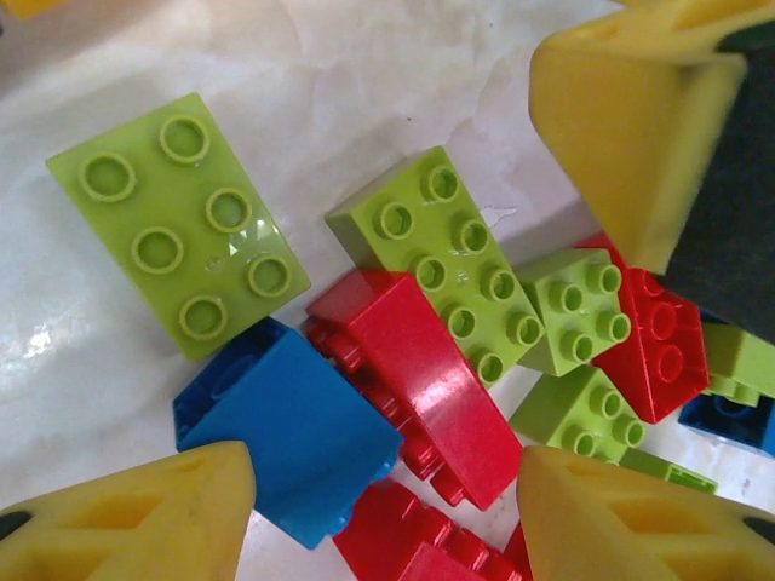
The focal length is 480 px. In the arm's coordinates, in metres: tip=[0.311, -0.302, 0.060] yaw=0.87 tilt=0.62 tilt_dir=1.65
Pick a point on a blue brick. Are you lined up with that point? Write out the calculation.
Blue brick: at (291, 424)
Spot straight below the gripper: (359, 449)
Gap right in the image ≈ -0.015 m
Gap up in the image ≈ 0.007 m
Image right, in the arm's axes = (cos(yaw), sin(yaw)) = (cos(0.87), sin(0.87)) = (0.645, 0.764)
Image up, in the arm's axes = (-sin(yaw), cos(yaw)) = (-0.764, 0.645)
Move = gap right * image right + gap up * image up = -0.015 * (0.645, 0.764) + 0.007 * (-0.764, 0.645) = (-0.015, -0.007) m
Goal = tip + move = (0.311, -0.302) + (-0.015, -0.007) = (0.296, -0.309) m
Length of the move = sqrt((-0.015)^2 + (-0.007)^2) = 0.017 m
Lined up (within 0.02 m)? 0.017 < 0.02, so yes
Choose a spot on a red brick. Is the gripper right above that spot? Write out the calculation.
Red brick: at (424, 375)
Spot straight below the gripper: (359, 449)
Gap right in the image ≈ 0.017 m
Gap up in the image ≈ 0.014 m
Image right, in the arm's axes = (cos(yaw), sin(yaw)) = (cos(0.87), sin(0.87)) = (0.645, 0.764)
Image up, in the arm's axes = (-sin(yaw), cos(yaw)) = (-0.764, 0.645)
Move = gap right * image right + gap up * image up = 0.017 * (0.645, 0.764) + 0.014 * (-0.764, 0.645) = (0.000, 0.022) m
Goal = tip + move = (0.311, -0.302) + (0.000, 0.022) = (0.311, -0.280) m
Length of the move = sqrt(0.000^2 + 0.022^2) = 0.022 m
Lined up (within 0.02 m)? 0.022 >= 0.02, so no
